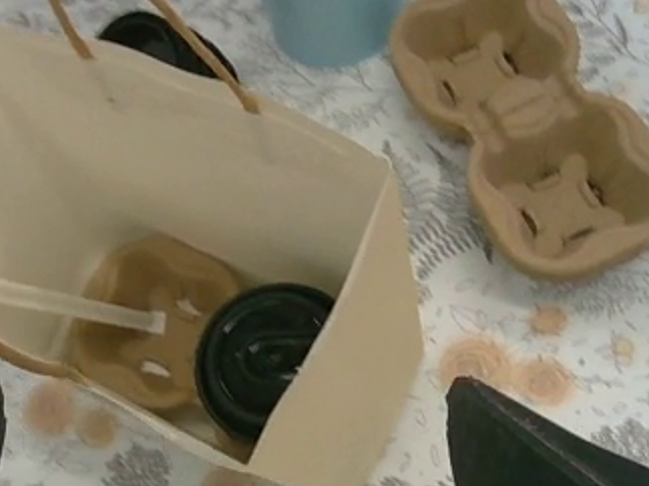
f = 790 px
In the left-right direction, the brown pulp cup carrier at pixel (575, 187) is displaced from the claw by 216 mm to the right.
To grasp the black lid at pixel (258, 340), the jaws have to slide right.
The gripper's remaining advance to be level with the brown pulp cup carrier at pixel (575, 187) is 288 mm.
